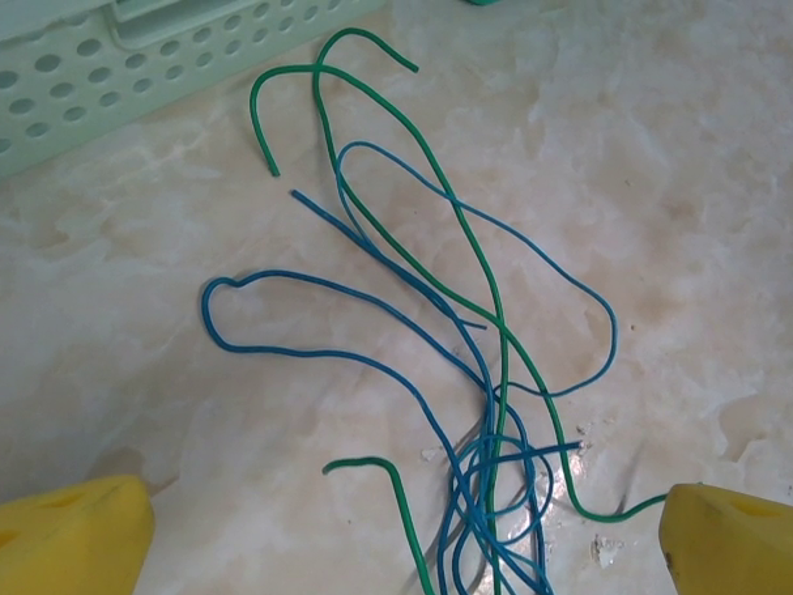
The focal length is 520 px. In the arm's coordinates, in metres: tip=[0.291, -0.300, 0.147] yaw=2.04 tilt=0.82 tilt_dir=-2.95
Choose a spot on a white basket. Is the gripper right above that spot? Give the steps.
White basket: at (73, 79)
Spot straight below the gripper: (316, 496)
Offset right in the picture ≈ -0.105 m
Offset up in the picture ≈ 0.146 m
Picture right, in the arm's axes = (cos(yaw), sin(yaw)) = (cos(2.04), sin(2.04)) = (-0.452, 0.892)
Picture up, in the arm's axes = (-sin(yaw), cos(yaw)) = (-0.892, -0.452)
Move = offset right × picture right + offset up × picture up = -0.105 × (-0.452, 0.892) + 0.146 × (-0.892, -0.452) = (-0.083, -0.160) m
Target = tip + move = (0.291, -0.300) + (-0.083, -0.160) = (0.208, -0.460) m
Distance to move = √((-0.083)² + (-0.160)²) = 0.180 m
Lined up (within 0.02 m)? 0.180 ≥ 0.02, so no
